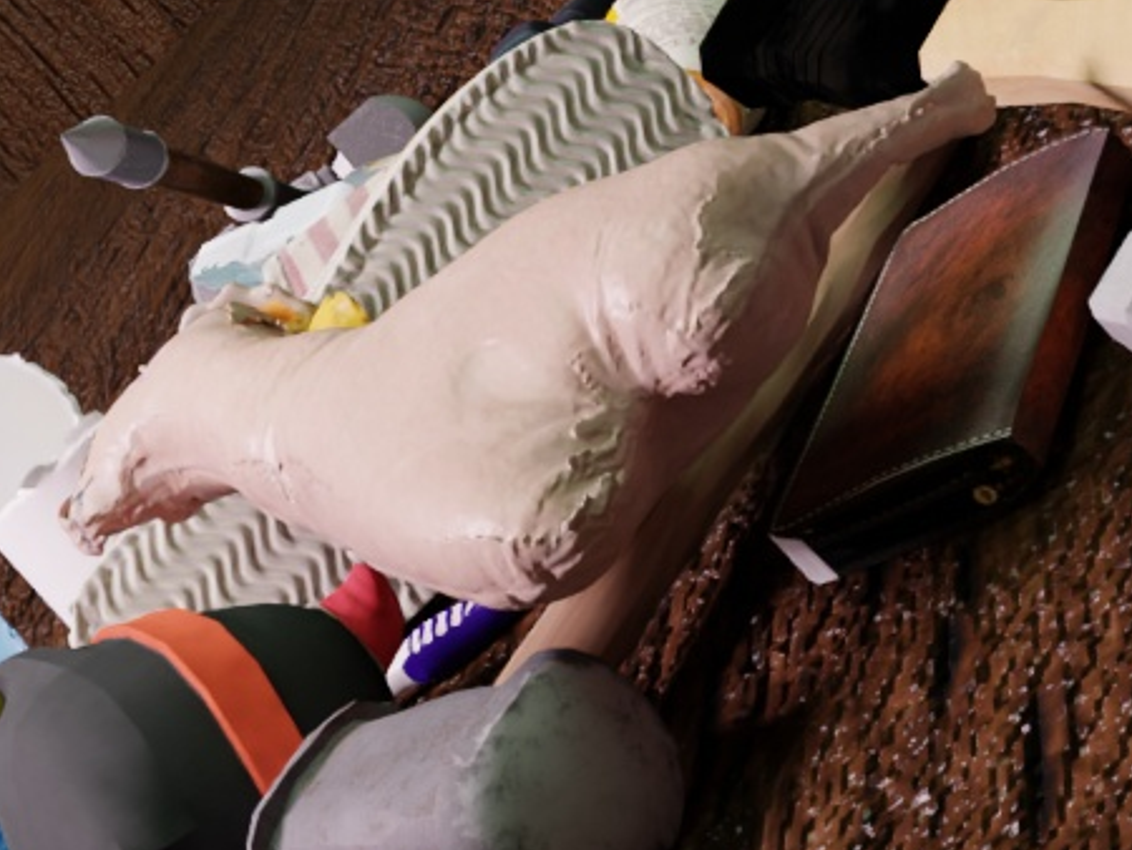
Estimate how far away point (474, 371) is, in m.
0.544
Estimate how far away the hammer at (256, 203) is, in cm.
102.9
